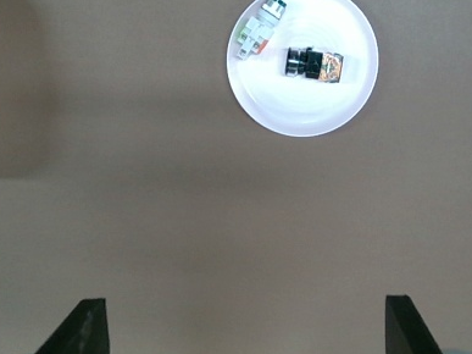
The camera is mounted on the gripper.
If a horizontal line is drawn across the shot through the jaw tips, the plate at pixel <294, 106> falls above it.
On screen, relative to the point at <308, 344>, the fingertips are higher.
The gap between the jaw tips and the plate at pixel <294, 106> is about 44.6 cm.
